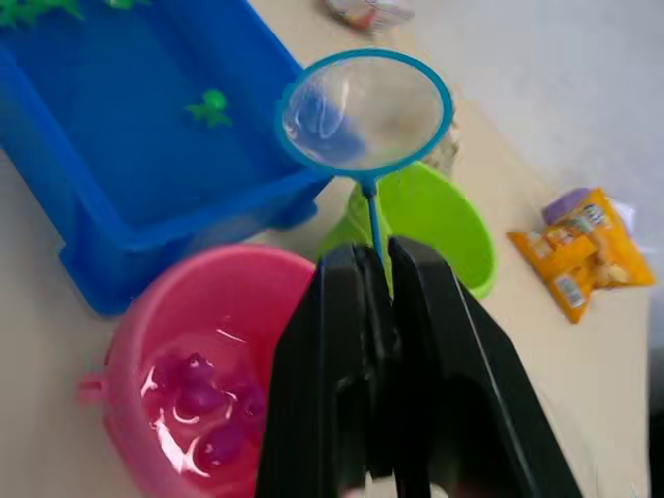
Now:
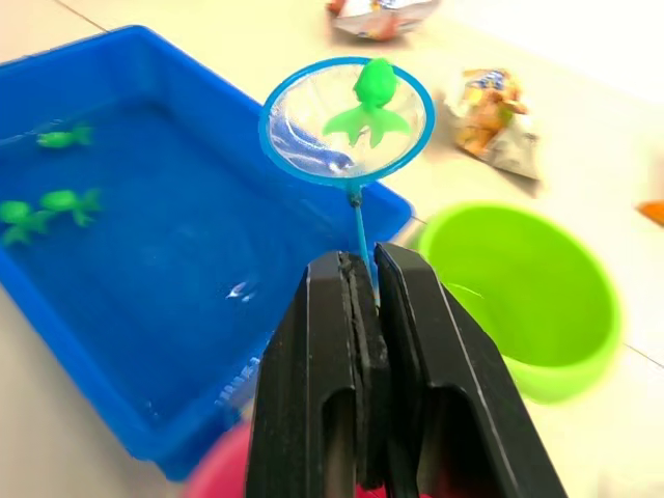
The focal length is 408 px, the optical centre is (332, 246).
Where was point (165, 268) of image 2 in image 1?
[122, 164]
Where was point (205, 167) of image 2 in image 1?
[178, 86]
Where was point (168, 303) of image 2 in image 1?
[121, 198]
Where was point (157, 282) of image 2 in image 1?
[112, 175]
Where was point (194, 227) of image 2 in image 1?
[158, 137]
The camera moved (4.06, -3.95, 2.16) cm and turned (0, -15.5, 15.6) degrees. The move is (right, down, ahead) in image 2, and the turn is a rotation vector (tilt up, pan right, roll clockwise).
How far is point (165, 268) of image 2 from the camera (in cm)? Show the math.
In image 1: (122, 164)
Lens distortion: small
With the camera's turn undone = (122, 164) rotated by (0, 15.5, -15.6) degrees = (234, 212)
Disparity in x = 234 − 165 = 69 px
Pixels from centre = 234 − 332 = -98 px
Depth = (focal length × move right − pixels from centre × move ahead) / disparity = (408 × 4.06 − (-98) × 2.16) / 69 = (1656.48 − (-211.68)) / 69 = 1868.16 / 69 = 27.1 cm
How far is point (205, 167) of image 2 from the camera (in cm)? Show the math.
In image 1: (178, 86)
Lens distortion: small
With the camera's turn undone = (178, 86) rotated by (0, 15.5, -15.6) degrees = (260, 127)
Disparity in x = 260 − 205 = 55 px
Pixels from centre = 260 − 332 = -72 px
Depth = (focal length × move right − pixels from centre × move ahead) / disparity = (408 × 4.06 − (-72) × 2.16) / 55 = (1656.48 − (-155.52)) / 55 = 1812 / 55 = 32.9 cm
